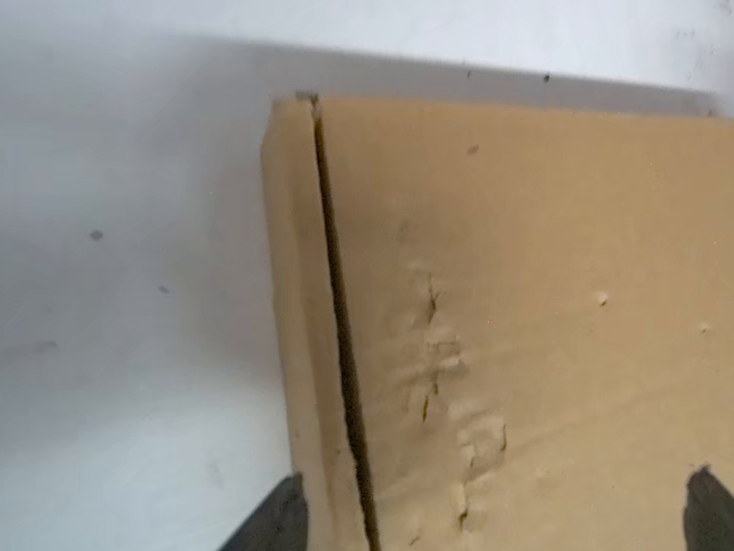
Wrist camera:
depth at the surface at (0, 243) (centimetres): 17
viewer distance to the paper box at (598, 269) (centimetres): 18
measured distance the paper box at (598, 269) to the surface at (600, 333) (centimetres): 2
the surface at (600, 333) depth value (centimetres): 18
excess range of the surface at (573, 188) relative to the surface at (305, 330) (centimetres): 4
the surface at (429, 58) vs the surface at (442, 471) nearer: surface at (442, 471)
